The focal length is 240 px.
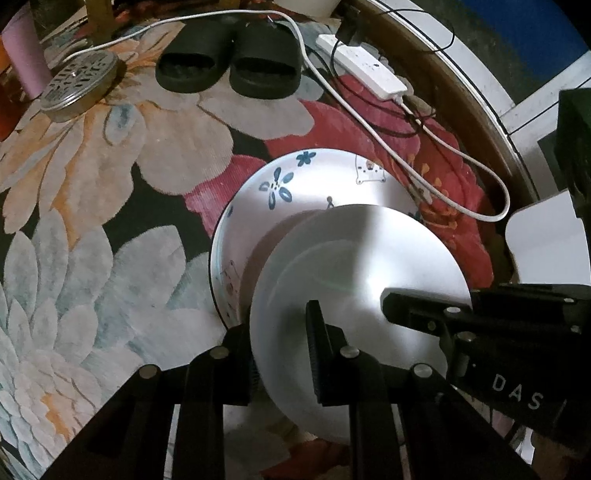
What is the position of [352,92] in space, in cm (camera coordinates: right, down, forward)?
(9.3, -23.8, 32.8)

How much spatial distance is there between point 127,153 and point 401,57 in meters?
0.591

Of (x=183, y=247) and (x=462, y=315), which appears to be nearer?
(x=462, y=315)

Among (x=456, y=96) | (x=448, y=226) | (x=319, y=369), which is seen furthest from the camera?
(x=456, y=96)

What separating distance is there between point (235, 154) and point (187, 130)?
0.220ft

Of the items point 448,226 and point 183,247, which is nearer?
point 183,247

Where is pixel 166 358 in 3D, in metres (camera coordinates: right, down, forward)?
(-0.112, 0.103, 0.170)

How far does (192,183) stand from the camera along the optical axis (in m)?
0.218

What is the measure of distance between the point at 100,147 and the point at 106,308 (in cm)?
18.1

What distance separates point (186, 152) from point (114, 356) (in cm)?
21.7

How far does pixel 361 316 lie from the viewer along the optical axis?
0.137 m

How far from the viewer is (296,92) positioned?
0.292 meters

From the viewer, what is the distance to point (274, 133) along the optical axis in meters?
0.260

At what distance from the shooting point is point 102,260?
17.2cm

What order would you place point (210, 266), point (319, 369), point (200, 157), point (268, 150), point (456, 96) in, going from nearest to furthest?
1. point (319, 369)
2. point (210, 266)
3. point (200, 157)
4. point (268, 150)
5. point (456, 96)

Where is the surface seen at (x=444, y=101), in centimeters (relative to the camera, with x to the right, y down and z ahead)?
(33.0, -30.7, 38.8)

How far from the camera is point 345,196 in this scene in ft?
0.721

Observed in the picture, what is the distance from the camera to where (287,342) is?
0.374 ft

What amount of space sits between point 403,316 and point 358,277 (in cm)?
3.5

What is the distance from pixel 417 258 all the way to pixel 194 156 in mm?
225

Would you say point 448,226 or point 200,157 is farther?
point 448,226

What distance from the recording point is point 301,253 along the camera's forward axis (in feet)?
0.390

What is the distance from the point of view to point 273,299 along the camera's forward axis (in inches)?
4.24
